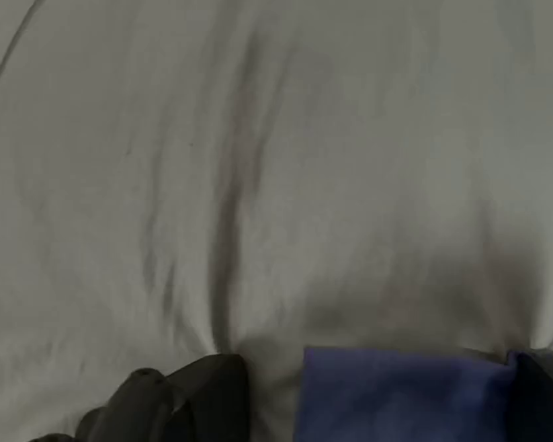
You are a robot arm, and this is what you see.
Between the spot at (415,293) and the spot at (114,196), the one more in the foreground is the spot at (415,293).
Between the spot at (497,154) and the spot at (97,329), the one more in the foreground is the spot at (497,154).
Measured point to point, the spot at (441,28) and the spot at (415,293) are 8 centimetres apart.
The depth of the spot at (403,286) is 9 centimetres.
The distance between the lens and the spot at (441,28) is 9 centimetres.
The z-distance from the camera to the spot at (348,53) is 10 centimetres.
